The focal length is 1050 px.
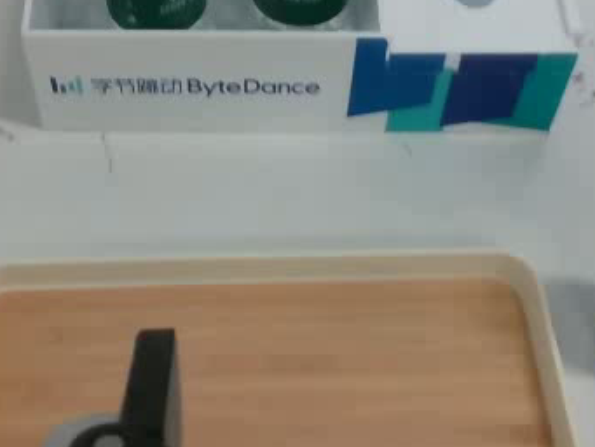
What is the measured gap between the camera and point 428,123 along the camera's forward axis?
1.919 ft

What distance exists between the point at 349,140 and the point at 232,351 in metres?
0.153

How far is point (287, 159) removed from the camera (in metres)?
0.579

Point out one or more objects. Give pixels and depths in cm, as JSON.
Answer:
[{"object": "tray", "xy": [370, 353], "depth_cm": 49.8}, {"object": "box", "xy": [198, 88], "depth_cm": 56.2}]

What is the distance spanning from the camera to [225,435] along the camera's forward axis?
470 millimetres

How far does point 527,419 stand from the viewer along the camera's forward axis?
1.581 feet

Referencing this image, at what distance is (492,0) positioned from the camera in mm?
571

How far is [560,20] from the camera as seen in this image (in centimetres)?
56.7

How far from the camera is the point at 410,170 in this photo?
0.574m

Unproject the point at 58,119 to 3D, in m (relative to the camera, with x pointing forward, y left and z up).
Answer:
(0.579, 0.133, 0.058)

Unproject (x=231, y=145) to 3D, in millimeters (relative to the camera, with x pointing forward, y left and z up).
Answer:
(584, 37, 43)

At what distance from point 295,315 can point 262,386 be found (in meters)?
0.042

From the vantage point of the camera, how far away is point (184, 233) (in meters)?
0.548

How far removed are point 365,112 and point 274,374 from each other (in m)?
0.164

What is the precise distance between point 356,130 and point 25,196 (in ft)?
0.608
